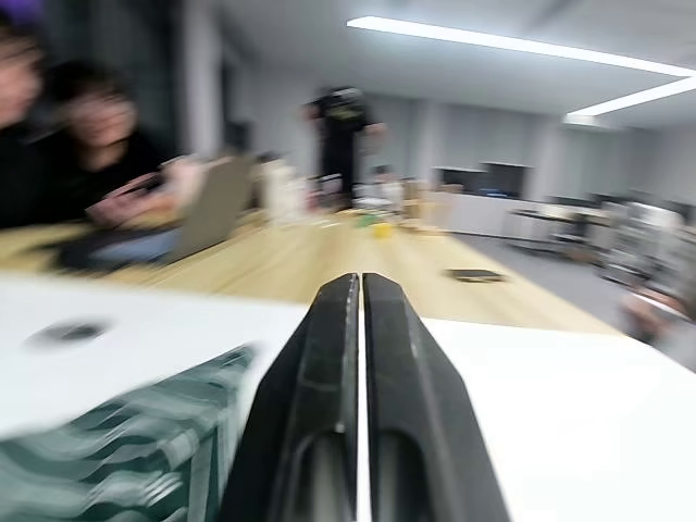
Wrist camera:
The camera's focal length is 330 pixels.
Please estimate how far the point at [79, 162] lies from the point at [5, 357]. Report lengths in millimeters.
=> 861
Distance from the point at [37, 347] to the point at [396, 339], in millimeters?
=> 382
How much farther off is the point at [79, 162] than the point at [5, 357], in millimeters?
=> 626
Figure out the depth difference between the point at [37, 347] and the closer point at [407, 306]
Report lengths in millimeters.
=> 224
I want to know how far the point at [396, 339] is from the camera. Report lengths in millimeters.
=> 67
